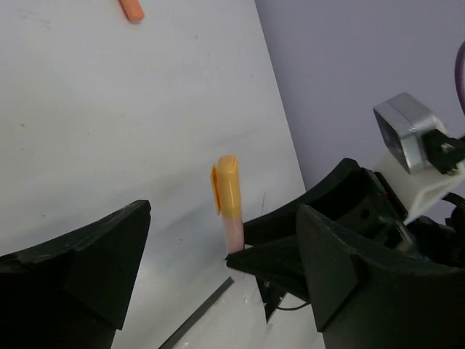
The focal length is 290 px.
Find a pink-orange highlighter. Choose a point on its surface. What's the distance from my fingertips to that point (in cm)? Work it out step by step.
Where the fingertips would meet: pixel (220, 209), depth ≈ 14.9 cm
Pink-orange highlighter: pixel (225, 172), depth ≈ 18.7 cm
Forward = object depth − fingertip depth = 18.7 − 14.9 = 3.8 cm
Right of the fingertips ≈ 0.2 cm
Down from the fingertips ≈ -2.0 cm
Distance = √(forward² + right² + down²) = √(3.8² + 0.2² + (-2.0)²) = 4.3 cm
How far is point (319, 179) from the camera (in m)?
0.793
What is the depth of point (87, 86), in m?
0.318
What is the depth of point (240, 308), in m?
0.464
